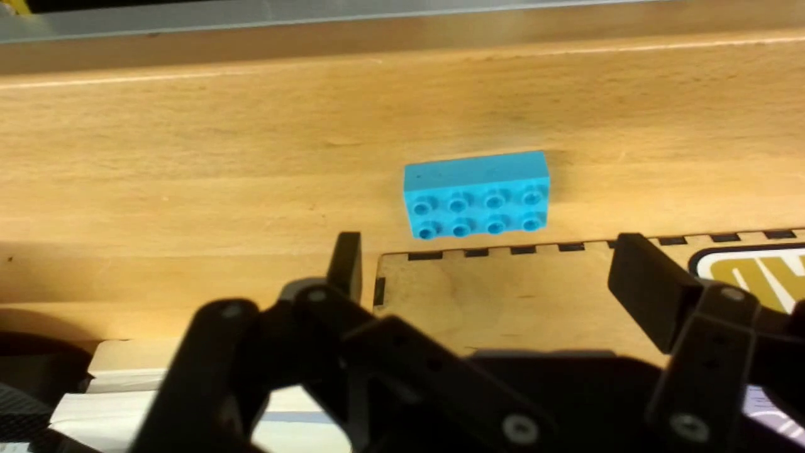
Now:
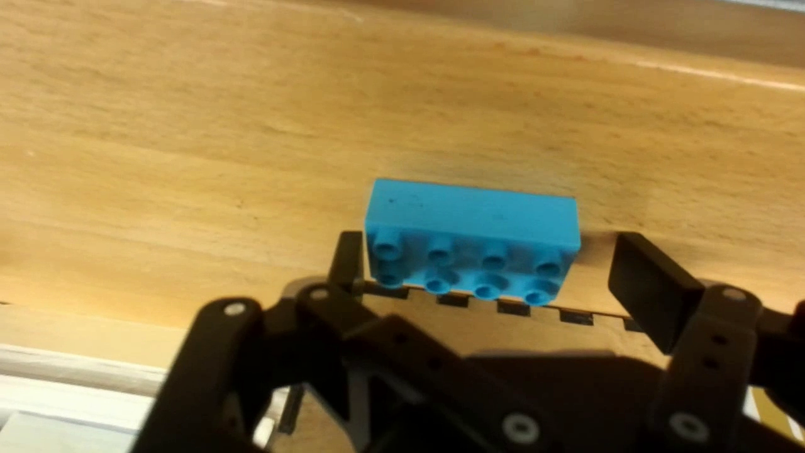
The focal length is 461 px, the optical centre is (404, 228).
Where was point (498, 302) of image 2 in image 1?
[510, 245]
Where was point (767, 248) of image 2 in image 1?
[686, 160]
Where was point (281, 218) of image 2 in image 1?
[342, 211]
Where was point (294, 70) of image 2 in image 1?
[343, 101]
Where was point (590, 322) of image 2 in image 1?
[582, 248]
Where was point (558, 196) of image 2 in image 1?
[531, 151]
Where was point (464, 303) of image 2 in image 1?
[485, 253]
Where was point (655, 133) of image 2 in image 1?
[579, 94]
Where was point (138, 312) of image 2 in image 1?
hidden
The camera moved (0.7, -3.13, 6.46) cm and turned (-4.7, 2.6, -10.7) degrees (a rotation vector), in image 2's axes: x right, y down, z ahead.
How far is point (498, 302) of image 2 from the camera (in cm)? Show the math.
Match in image 1: (510, 245)
Lens distortion: small
Corrected for the turn = (510, 245) rotated by (4.7, -2.6, 10.7) degrees = (487, 225)
Disparity in y = 225 - 302 = -77 px
Pixels from centre = 225 - 228 = -3 px
Depth = (focal length * move down - pixels from centre * move ahead) / disparity = (461 * (-3.13) - (-3) * 6.46) / (-77) = (-1442.93 - (-19.38)) / (-77) = -1423.55 / (-77) = 18.5 cm
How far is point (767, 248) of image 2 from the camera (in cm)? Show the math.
Match in image 1: (686, 160)
Lens distortion: small
Corrected for the turn = (686, 160) rotated by (4.7, -2.6, 10.7) degrees = (672, 175)
Disparity in x = 672 - 767 = -95 px
Pixels from centre = 672 - 404 = 268 px
Depth = (focal length * move right - pixels from centre * move ahead) / disparity = (461 * 0.7 - 268 * 6.46) / (-95) = (322.7 - 1731.28) / (-95) = -1408.58 / (-95) = 14.8 cm
